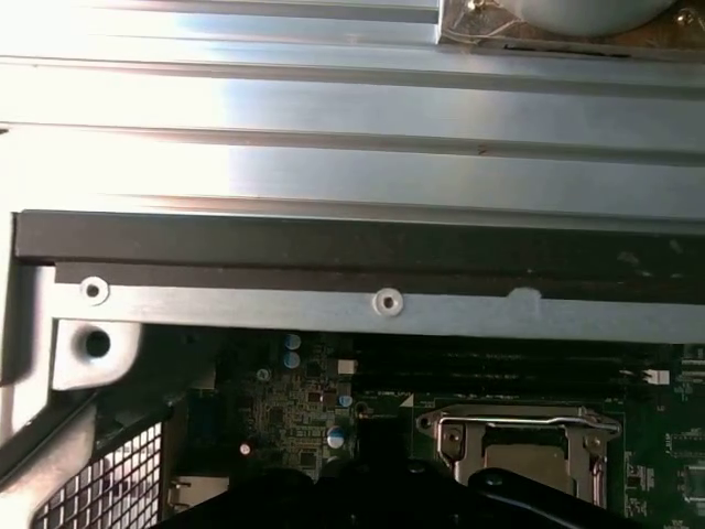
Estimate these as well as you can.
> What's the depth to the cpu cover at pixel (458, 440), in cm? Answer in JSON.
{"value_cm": 21.1}
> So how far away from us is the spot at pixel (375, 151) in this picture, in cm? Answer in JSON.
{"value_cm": 25.2}
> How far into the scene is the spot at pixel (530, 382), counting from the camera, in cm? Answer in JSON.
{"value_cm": 21.8}
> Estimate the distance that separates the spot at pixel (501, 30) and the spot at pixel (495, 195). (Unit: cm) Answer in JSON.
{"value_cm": 9.4}
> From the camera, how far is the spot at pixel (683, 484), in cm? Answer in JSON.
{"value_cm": 21.6}
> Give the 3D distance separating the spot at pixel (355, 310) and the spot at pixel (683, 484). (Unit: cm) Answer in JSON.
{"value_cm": 24.1}
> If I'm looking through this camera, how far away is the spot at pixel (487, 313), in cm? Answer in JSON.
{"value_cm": 7.4}
